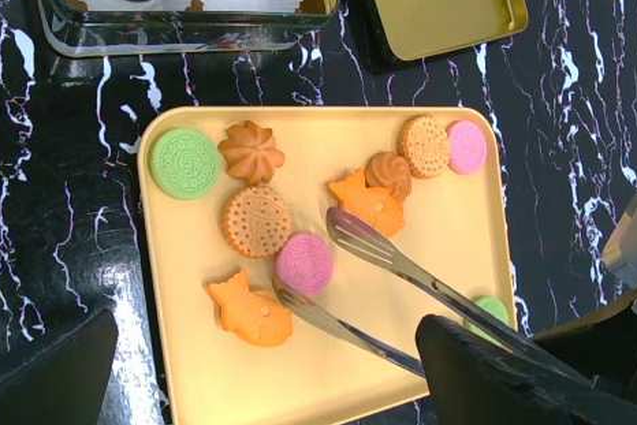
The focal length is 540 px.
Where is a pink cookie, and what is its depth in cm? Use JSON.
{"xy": [305, 263], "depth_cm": 36.5}
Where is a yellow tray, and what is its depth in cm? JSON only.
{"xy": [245, 402], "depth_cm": 34.9}
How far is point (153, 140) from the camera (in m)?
0.323
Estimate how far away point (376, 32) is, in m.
0.400
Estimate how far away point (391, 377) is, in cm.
40.7
